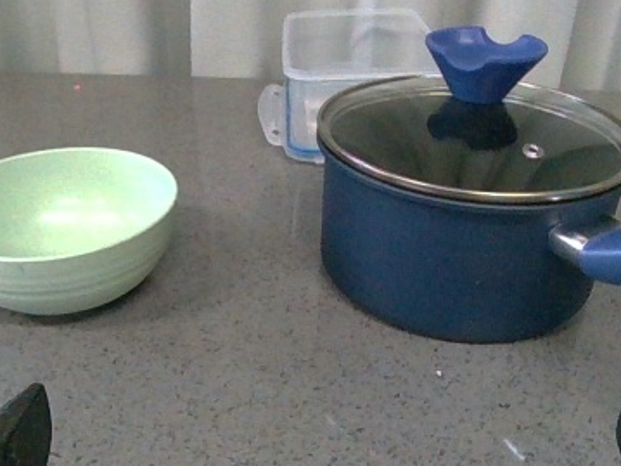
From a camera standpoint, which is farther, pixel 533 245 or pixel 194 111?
pixel 194 111

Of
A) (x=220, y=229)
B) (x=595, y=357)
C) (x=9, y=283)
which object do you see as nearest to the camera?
(x=9, y=283)

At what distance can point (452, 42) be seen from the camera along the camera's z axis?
36.2 centimetres

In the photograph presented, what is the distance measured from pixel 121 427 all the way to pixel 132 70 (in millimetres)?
528

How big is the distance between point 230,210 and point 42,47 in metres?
0.41

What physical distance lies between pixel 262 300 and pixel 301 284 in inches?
1.09

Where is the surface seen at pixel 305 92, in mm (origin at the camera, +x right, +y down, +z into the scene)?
(-5, -106, 527)

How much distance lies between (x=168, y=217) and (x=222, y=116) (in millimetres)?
293

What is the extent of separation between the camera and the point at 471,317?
1.130 ft

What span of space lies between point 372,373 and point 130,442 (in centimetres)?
11.8

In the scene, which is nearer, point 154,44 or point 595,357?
point 595,357

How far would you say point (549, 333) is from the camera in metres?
0.36

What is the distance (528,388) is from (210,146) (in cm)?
34.2

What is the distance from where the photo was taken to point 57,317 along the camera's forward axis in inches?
14.18

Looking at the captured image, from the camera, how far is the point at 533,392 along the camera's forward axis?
0.33 meters

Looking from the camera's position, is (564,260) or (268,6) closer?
(564,260)

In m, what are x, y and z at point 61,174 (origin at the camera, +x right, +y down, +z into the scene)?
(-0.154, -0.036, 0.418)

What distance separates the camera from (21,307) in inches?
13.16

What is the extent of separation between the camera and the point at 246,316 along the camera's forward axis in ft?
1.21

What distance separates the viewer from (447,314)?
345 millimetres

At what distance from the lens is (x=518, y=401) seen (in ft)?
1.05

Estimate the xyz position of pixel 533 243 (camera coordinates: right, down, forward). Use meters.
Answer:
(0.101, 0.005, 0.320)

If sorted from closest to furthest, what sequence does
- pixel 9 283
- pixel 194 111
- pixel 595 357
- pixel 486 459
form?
pixel 486 459
pixel 9 283
pixel 595 357
pixel 194 111
